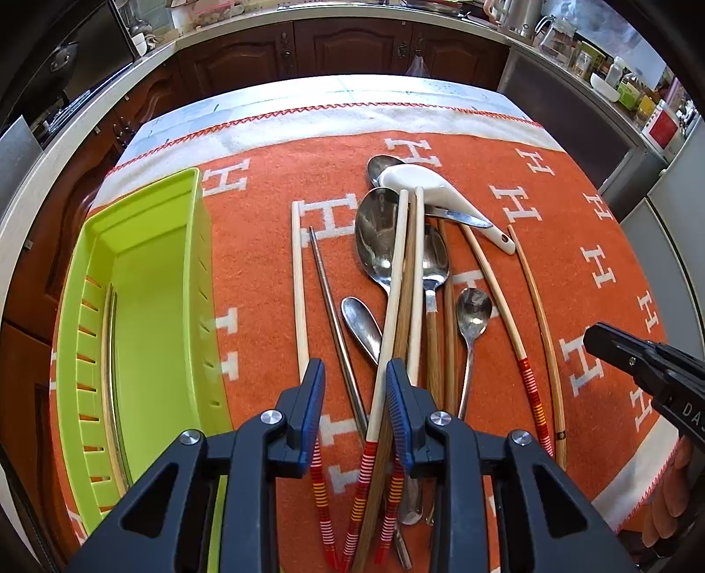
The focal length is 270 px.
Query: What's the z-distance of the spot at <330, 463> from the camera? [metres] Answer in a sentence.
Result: Seen from the camera, the spot at <330, 463> lies at a depth of 0.123 metres.
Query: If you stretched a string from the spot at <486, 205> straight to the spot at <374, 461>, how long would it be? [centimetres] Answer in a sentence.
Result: Measured point to point, the spot at <486, 205> and the spot at <374, 461> are 20.8 centimetres apart.
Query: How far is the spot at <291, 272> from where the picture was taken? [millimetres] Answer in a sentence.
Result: The spot at <291, 272> is at a depth of 167 millimetres.
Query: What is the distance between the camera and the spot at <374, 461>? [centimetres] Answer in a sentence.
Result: The range from the camera to the spot at <374, 461> is 11.5 centimetres.
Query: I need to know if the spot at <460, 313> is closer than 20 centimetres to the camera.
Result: yep
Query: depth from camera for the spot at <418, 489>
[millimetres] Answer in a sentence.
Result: The spot at <418, 489> appears at a camera distance of 114 millimetres.
